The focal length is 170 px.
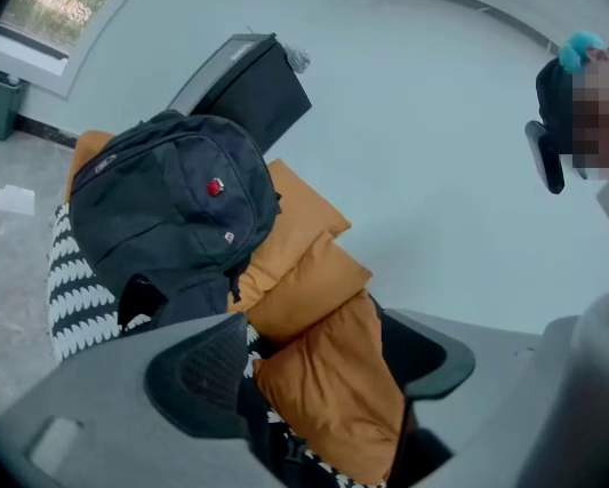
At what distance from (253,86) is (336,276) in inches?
30.05

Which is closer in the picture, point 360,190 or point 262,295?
point 262,295

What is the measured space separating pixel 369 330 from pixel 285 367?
240 mm

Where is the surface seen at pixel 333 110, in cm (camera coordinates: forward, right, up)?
(70.4, 13.4, 66.3)

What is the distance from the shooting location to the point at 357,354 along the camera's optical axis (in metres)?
0.40

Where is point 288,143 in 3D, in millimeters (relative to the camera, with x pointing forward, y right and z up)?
(793, -88, 511)

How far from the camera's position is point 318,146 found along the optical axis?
730mm

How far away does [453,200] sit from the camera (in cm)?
50.2

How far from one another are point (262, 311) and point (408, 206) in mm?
629

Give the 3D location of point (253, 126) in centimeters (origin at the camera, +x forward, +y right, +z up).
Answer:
(66.5, -24.1, 52.6)

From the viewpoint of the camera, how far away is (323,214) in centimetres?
57.0

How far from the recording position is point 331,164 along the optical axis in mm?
701

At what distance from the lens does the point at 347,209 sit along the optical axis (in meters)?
0.67

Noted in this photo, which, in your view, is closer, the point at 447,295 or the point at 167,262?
the point at 167,262

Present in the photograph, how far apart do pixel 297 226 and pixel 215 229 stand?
0.29m

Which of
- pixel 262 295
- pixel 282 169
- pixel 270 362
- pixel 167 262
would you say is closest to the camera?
pixel 167 262

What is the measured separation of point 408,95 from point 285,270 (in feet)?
3.10

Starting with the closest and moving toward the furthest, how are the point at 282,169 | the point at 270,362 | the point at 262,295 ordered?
1. the point at 270,362
2. the point at 262,295
3. the point at 282,169

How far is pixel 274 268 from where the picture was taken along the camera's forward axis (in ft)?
1.70

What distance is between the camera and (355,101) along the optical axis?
2.158 feet

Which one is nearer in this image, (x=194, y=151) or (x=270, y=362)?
(x=194, y=151)

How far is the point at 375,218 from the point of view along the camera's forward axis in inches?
24.51

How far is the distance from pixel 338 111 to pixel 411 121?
13.85 inches
